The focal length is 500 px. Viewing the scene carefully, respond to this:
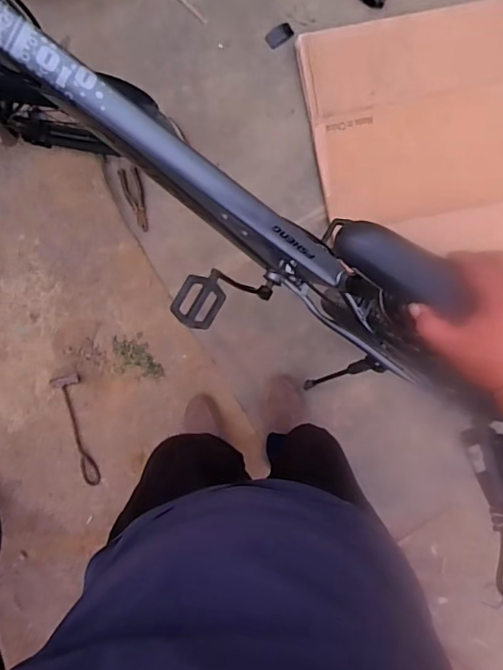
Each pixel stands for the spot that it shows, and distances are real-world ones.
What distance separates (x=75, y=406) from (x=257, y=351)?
50.2cm

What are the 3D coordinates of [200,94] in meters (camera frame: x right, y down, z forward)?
(-0.128, -0.606, 1.251)

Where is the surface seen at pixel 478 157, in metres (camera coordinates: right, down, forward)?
(0.563, -0.440, 1.233)

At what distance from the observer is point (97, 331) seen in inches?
51.26

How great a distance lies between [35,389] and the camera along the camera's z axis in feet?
4.238

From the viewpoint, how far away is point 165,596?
315 mm

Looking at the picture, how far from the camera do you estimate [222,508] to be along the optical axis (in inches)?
18.39

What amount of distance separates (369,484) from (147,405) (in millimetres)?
631

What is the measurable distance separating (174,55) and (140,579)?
125.5 cm

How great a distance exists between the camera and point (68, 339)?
4.278 feet

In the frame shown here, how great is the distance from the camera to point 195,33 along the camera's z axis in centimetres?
123.6

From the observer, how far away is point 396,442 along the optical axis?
1.322m

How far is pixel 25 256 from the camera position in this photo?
4.213 feet

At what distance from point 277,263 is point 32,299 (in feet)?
2.322

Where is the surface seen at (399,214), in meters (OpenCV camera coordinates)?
(0.376, -0.308, 1.264)

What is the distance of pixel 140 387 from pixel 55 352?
240 millimetres

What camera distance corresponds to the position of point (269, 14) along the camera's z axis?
123.1 centimetres

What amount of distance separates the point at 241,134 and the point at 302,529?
42.53 inches
